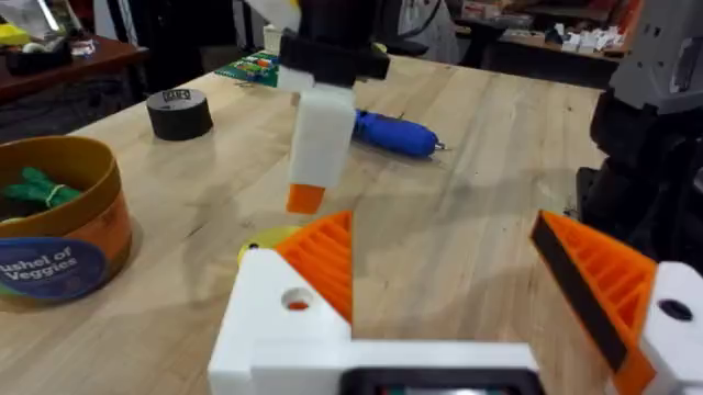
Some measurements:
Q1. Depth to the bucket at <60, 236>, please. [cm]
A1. About 30.5 cm.

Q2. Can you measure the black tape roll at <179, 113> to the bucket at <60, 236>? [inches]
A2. About 12.1 in.

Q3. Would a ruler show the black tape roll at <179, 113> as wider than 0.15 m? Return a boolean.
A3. False

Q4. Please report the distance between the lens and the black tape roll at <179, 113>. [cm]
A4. About 57.1 cm.

